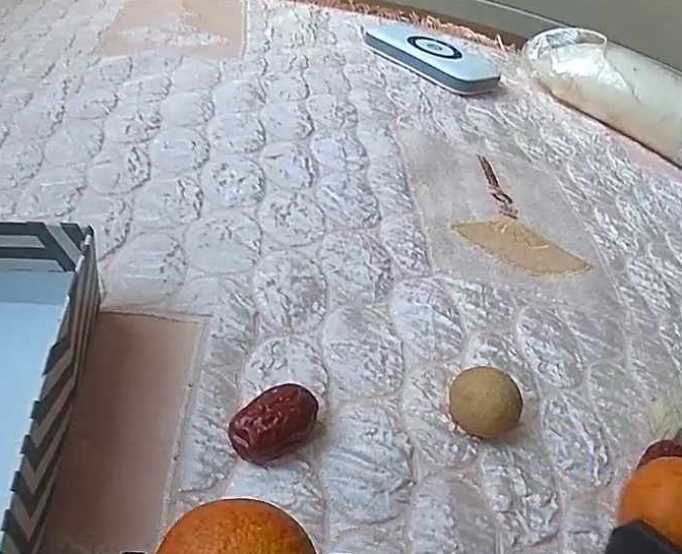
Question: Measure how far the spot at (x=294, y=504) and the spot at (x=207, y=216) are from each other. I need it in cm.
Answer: 13.9

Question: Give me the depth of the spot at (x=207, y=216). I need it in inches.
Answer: 10.5

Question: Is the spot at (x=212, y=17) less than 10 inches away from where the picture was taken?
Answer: No

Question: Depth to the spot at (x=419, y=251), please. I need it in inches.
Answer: 11.0

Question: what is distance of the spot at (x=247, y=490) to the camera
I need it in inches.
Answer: 6.8

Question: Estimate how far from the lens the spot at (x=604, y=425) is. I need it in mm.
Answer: 229

